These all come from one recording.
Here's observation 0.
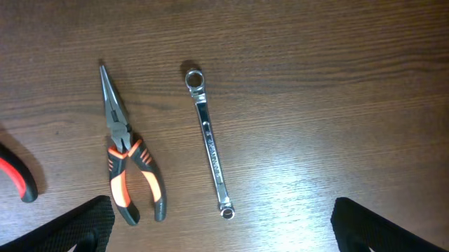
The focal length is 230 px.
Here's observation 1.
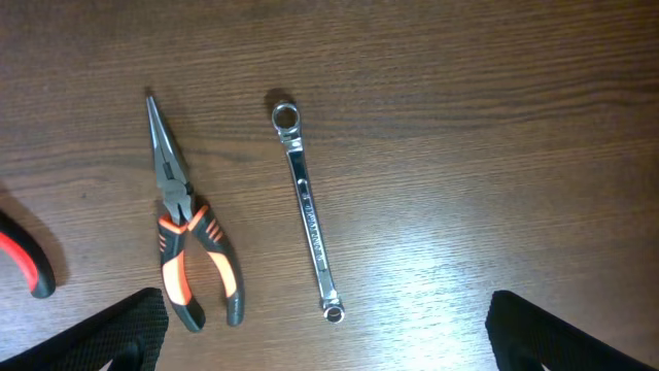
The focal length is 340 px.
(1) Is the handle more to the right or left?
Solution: Left
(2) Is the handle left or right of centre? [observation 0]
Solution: Left
